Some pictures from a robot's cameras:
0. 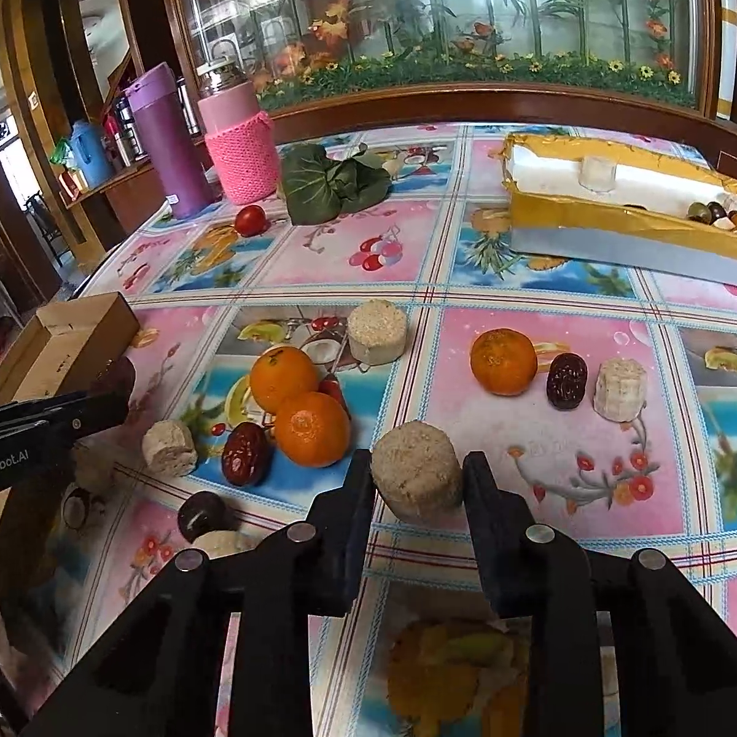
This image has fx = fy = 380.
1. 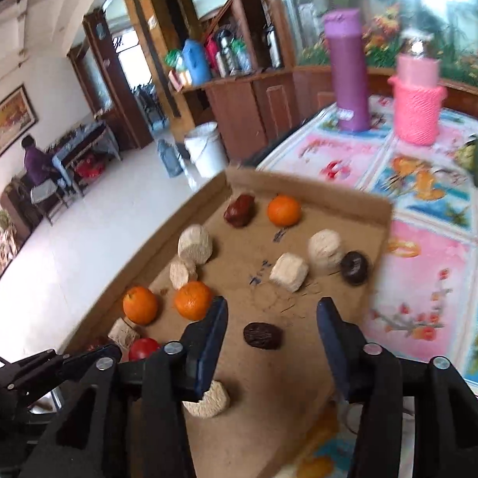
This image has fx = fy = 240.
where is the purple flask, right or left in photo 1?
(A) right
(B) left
(A)
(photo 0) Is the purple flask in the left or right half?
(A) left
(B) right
(A)
